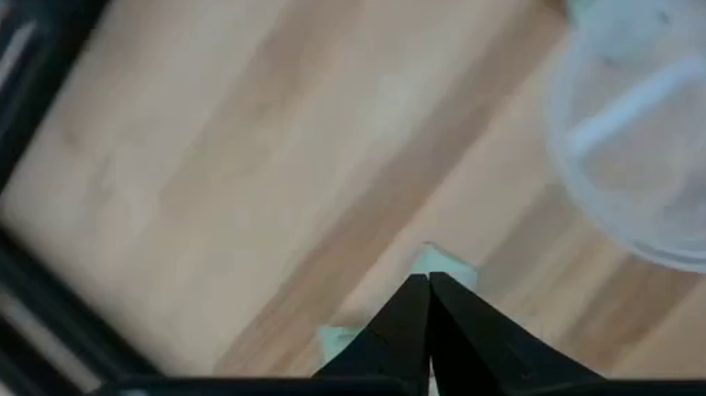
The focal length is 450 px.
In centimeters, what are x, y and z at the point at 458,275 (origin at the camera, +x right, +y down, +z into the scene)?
(5.8, 4.2, 24.0)

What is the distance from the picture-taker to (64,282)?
1.022 ft

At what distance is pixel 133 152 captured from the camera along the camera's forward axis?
0.953 feet

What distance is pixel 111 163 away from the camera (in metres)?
0.295

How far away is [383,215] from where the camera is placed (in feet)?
0.818

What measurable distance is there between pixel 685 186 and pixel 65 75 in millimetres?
363

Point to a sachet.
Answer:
(423, 262)

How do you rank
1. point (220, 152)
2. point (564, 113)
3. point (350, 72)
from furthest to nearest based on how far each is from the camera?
point (220, 152) → point (350, 72) → point (564, 113)

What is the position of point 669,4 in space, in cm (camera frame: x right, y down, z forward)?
(15.2, -9.3, 20.5)

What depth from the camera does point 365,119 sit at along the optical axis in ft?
0.818

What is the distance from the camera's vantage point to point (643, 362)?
216 mm

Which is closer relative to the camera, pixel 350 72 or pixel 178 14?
pixel 350 72

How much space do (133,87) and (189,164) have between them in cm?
6.0

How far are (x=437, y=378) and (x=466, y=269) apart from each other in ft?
0.503

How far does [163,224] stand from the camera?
0.288m

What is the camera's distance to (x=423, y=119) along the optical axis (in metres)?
0.240

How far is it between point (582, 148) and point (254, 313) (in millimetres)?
208

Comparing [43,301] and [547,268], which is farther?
[43,301]
